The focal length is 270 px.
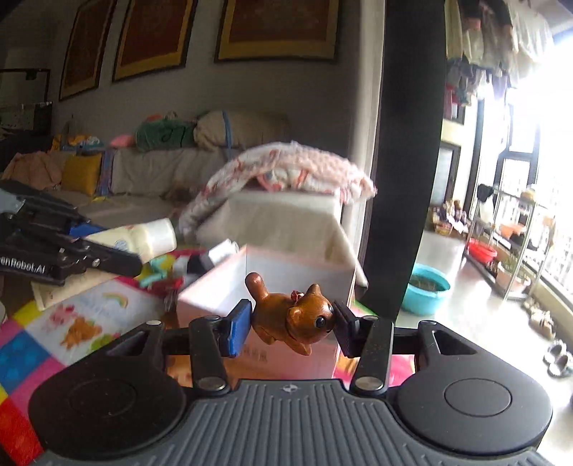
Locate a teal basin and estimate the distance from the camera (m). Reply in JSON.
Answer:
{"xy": [424, 294], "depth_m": 1.232}

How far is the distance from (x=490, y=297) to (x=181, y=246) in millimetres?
2018

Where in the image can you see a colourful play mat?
(53,333)

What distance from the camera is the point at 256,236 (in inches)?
23.31

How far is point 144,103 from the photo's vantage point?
1.378 m

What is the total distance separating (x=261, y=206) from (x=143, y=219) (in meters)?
0.624

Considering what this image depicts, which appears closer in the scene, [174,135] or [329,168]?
[329,168]

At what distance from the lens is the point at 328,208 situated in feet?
1.825

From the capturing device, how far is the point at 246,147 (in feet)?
3.776

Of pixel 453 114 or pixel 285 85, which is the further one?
pixel 453 114

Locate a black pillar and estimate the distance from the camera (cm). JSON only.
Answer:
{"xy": [404, 143], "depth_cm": 89.6}

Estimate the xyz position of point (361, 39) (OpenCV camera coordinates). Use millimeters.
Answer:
(234, -661, 666)

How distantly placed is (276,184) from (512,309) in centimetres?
190.6

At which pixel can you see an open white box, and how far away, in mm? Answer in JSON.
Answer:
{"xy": [286, 272], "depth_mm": 455}

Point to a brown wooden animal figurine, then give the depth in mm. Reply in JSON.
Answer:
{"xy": [294, 315], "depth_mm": 116}

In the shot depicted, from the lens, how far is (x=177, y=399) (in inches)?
1.89

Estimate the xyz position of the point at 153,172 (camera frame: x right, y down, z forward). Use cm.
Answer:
(-73.4, -37.1, 126.9)

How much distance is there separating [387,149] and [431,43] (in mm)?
540

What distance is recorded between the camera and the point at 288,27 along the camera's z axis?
3.586 feet

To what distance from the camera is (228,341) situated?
9.3 centimetres

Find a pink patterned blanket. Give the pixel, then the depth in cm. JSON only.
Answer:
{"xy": [286, 168], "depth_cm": 58.1}

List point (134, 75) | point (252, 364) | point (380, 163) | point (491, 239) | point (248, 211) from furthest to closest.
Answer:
point (491, 239), point (134, 75), point (380, 163), point (248, 211), point (252, 364)

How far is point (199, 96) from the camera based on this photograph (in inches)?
51.51
